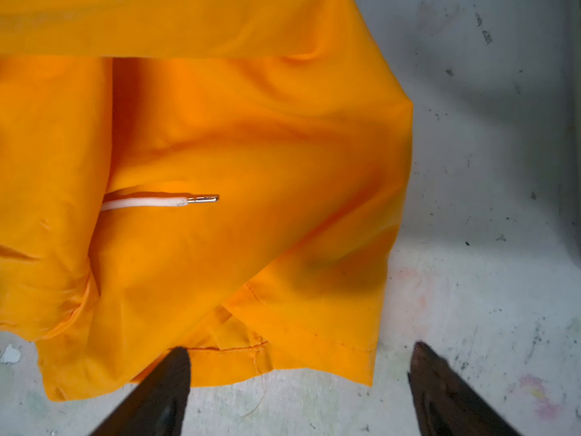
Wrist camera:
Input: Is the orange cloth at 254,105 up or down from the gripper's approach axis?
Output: up
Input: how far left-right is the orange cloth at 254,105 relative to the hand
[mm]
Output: left: 21 millimeters
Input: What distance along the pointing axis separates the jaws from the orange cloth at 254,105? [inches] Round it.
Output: 4 inches
